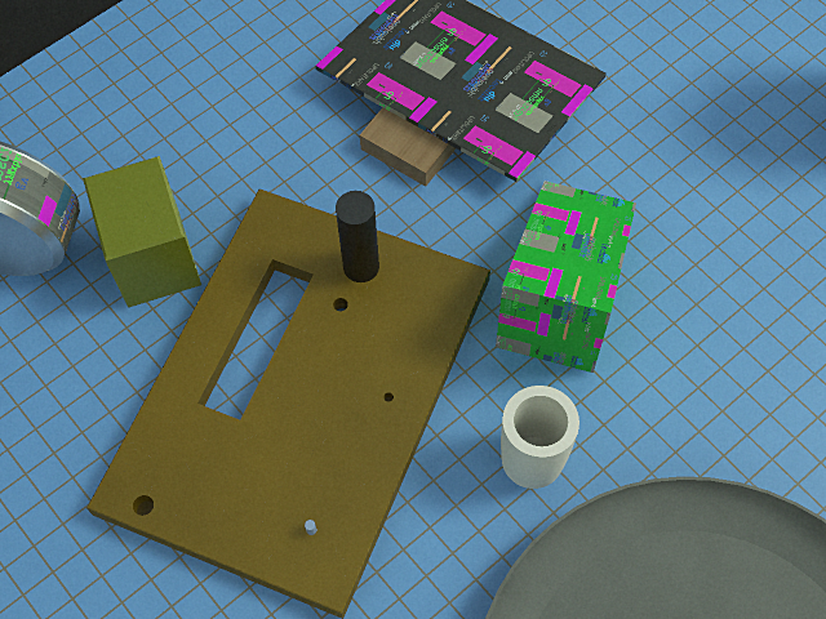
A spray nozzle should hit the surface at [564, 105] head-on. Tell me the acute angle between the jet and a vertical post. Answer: ~10°
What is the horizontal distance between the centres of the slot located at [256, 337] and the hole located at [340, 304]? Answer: ~0.045 meters
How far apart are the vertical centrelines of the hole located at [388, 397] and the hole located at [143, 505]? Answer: ~0.126 meters
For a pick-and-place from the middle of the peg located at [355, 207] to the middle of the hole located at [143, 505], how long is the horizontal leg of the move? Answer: ~0.161 meters
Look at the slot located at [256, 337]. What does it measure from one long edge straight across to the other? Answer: ~0.023 meters
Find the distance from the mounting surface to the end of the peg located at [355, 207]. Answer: ~0.059 meters
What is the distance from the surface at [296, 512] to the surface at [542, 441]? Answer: ~0.123 meters
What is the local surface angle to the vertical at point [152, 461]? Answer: ~90°
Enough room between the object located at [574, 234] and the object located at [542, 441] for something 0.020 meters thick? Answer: yep
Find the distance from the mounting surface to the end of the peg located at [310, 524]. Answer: ~0.008 meters
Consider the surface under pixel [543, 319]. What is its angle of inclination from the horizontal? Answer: ~90°
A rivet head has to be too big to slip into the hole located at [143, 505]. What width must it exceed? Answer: ~0.010 meters
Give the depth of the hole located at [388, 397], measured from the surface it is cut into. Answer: ~0.006 meters
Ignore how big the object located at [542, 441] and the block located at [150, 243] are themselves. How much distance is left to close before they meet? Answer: ~0.175 meters
